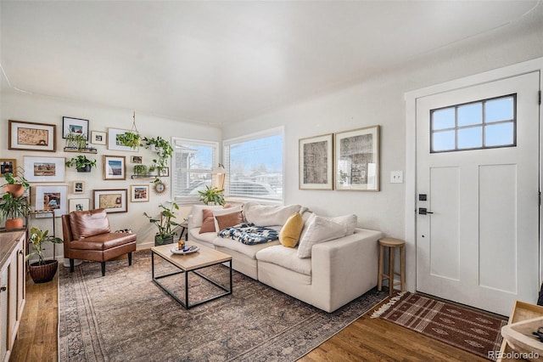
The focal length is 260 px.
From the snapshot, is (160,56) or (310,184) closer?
(160,56)

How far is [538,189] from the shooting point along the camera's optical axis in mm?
2186

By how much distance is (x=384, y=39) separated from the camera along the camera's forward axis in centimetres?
230

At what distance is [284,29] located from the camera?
7.05 feet

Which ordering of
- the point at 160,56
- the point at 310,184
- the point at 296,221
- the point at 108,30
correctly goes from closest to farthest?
the point at 108,30, the point at 160,56, the point at 296,221, the point at 310,184

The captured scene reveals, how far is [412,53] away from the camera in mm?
2559

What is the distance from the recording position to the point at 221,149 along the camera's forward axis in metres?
5.98

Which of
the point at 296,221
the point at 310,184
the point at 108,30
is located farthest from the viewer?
the point at 310,184

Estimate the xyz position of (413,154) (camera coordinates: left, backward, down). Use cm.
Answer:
(-158, -289, -30)

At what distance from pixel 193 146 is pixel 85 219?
2435 mm

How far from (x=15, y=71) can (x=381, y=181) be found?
4.48 metres

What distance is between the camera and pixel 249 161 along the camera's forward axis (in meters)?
5.32

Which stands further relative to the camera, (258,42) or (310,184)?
(310,184)

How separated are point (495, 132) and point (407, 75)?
3.51ft

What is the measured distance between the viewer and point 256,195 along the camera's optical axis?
16.8 ft

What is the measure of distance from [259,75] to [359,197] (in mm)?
1986

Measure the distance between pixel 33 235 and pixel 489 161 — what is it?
16.9 feet

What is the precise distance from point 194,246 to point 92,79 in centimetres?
242

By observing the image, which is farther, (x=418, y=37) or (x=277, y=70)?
(x=277, y=70)

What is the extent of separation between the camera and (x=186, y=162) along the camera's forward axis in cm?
545

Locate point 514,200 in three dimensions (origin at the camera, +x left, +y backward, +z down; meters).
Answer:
(-2.15, -2.30, 0.18)

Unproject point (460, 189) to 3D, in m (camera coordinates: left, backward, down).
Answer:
(-1.89, -2.60, 0.09)

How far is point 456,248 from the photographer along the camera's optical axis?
103 inches
